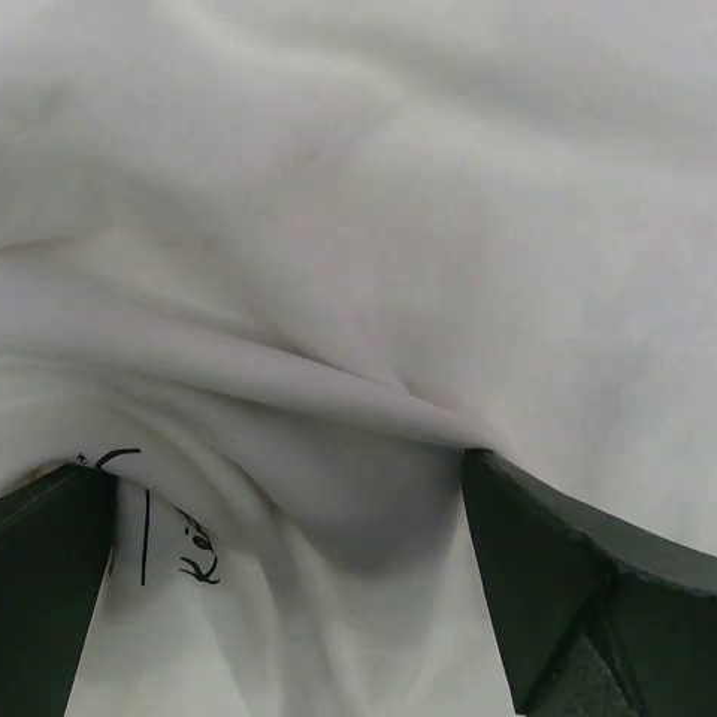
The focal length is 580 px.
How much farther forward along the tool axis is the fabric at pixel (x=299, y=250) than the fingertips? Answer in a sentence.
The remaining forward travel before the fingers are even with the fabric at pixel (x=299, y=250) is 2.9 centimetres.

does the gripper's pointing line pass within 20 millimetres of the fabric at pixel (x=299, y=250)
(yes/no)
No.

